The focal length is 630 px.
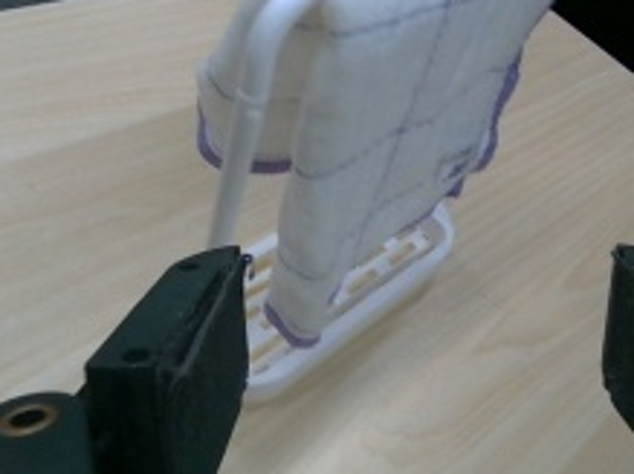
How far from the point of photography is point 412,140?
0.212 meters

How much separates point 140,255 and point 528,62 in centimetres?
36.5

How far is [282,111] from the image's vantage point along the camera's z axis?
0.175 meters

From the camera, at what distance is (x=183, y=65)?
41.0 cm

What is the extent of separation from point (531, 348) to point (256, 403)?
0.152 metres

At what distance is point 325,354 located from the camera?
11.15 inches

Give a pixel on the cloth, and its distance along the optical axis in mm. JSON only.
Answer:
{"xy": [418, 82], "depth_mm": 186}

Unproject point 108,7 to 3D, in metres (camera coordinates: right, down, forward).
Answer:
(-0.136, -0.151, 0.429)

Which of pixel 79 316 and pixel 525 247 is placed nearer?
pixel 79 316

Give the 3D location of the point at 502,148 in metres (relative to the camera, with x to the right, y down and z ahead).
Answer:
(0.131, -0.062, 0.432)

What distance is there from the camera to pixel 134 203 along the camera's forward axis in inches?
13.11

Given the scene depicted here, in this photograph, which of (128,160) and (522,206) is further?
(522,206)

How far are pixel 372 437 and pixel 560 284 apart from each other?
160mm

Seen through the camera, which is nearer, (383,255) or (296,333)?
(296,333)

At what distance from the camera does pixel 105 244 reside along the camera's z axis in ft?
1.032

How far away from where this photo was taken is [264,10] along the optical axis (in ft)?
0.471

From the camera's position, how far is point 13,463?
0.062m

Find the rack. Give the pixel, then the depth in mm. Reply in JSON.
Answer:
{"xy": [250, 114], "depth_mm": 157}

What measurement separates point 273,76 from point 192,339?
8.9 cm
